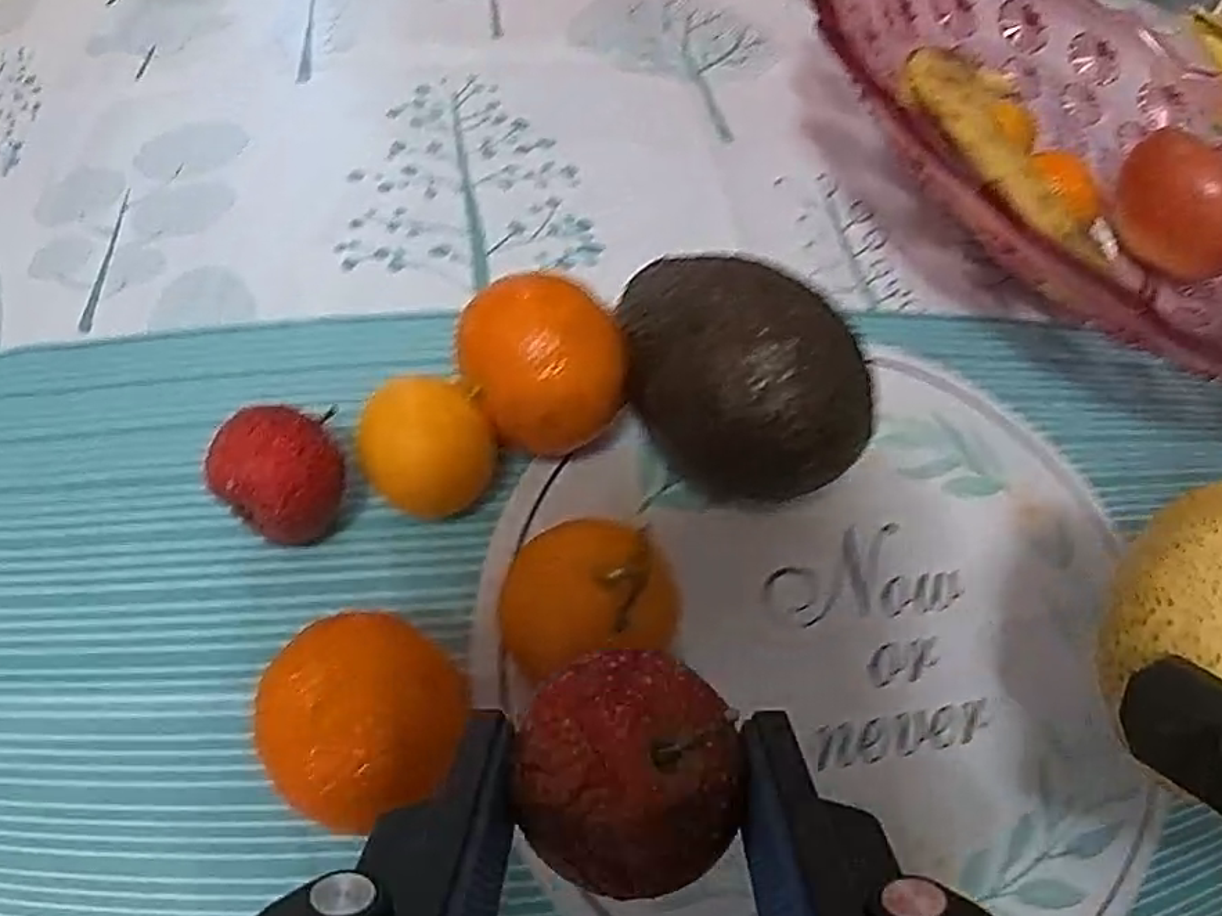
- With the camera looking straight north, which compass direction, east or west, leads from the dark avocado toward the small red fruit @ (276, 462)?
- west
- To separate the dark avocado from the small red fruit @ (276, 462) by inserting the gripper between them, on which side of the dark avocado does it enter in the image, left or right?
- left
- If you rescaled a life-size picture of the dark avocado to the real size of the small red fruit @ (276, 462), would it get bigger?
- no
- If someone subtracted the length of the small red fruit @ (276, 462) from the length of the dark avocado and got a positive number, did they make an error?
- no
